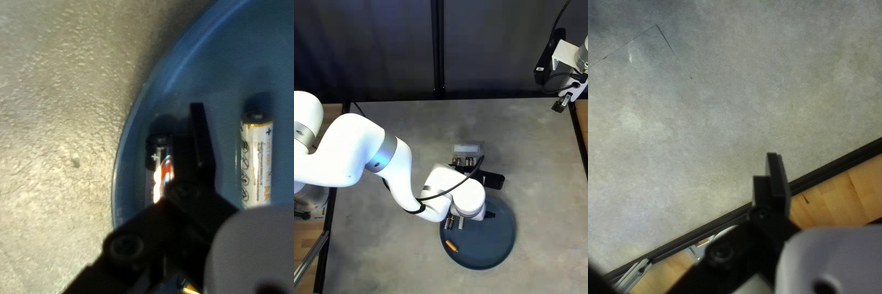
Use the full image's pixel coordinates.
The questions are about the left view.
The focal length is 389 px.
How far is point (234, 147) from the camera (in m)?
0.188
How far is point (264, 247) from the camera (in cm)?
7.3
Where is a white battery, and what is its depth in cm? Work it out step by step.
Location: (256, 160)
Edge pixels: (239, 160), (271, 161)
Size in pixels = √((271 − 239)² + (161 − 160)²) = 32 px
Physical size ≈ 1.4 cm
Distance from the camera = focal length × physical size ÷ size in pixels = 389 × 1.4 ÷ 32 = 17.0 cm
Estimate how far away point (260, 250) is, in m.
0.072
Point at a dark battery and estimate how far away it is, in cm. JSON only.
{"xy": [161, 167], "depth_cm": 17.6}
